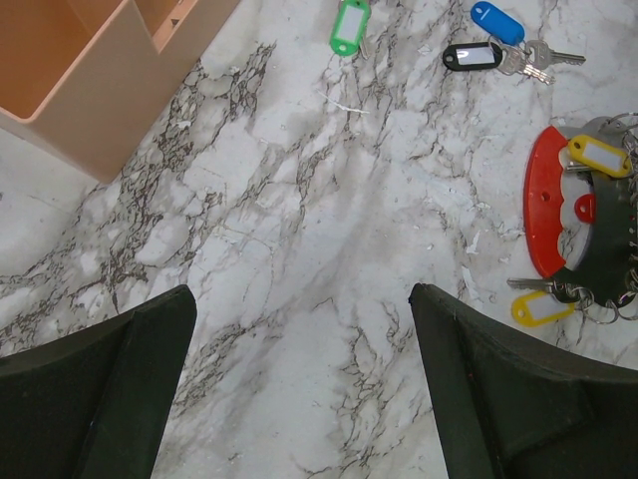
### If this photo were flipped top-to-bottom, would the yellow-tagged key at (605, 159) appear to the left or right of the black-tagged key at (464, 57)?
right

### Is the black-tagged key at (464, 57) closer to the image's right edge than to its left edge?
yes

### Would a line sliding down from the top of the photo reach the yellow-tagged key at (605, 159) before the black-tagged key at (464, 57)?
no

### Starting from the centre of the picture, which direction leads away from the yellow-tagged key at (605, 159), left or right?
left

